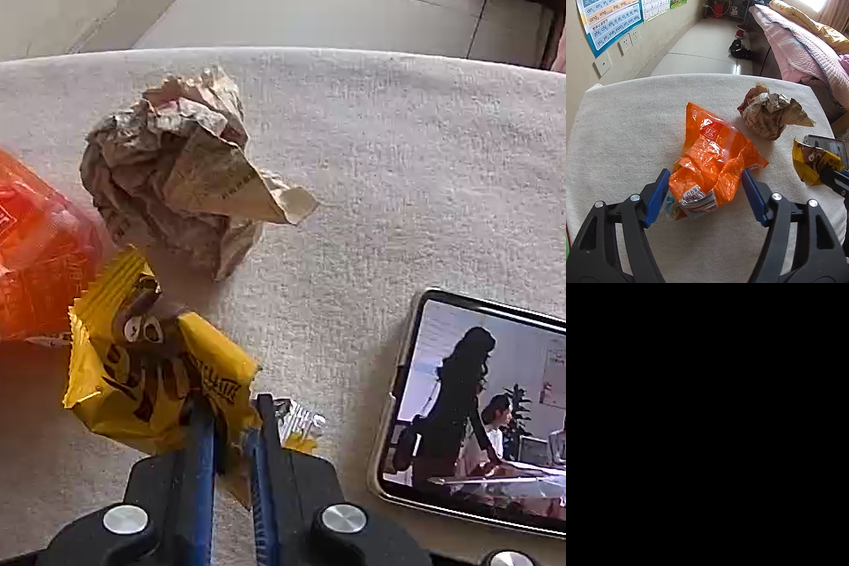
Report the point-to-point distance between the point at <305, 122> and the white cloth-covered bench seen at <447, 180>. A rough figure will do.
3 in
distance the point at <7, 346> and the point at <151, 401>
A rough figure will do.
4 in
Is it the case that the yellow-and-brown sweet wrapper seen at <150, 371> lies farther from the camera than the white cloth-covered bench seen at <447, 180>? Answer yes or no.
no
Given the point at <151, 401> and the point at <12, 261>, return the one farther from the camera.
the point at <12, 261>
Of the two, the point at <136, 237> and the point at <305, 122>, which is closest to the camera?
the point at <136, 237>
